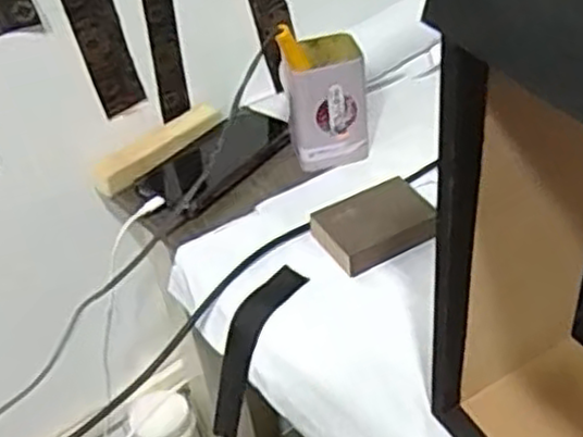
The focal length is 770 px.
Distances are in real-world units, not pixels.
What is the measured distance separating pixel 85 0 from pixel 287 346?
0.363 m

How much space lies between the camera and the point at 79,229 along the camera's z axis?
78.9 centimetres

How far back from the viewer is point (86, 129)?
0.761m

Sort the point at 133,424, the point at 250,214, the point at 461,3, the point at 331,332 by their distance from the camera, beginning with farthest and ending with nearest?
the point at 133,424 → the point at 250,214 → the point at 331,332 → the point at 461,3

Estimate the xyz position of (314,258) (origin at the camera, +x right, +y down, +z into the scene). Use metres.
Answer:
(0.021, 0.035, 0.693)

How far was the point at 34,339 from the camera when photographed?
2.686ft

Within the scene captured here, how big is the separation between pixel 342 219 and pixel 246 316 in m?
0.119

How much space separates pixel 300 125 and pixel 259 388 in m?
0.257

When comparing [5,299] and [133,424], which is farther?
[133,424]

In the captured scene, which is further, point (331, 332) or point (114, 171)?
point (114, 171)

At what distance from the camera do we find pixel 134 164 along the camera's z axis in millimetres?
780

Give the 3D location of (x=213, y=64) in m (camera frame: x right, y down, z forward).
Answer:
(-0.081, -0.162, 0.832)

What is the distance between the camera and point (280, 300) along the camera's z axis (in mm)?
653

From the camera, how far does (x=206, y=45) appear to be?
82.1 cm

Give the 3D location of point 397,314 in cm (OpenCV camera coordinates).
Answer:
(8.6, 7.8, 61.9)

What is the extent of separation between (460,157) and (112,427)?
2.342ft

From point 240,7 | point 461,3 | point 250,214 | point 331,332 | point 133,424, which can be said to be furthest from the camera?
point 133,424

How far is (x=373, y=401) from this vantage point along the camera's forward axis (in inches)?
23.27

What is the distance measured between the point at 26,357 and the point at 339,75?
0.427 metres

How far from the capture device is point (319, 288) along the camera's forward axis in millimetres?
660

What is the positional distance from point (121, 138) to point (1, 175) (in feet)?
0.380

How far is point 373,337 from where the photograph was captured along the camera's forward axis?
0.615 m

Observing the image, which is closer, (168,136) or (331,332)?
(331,332)
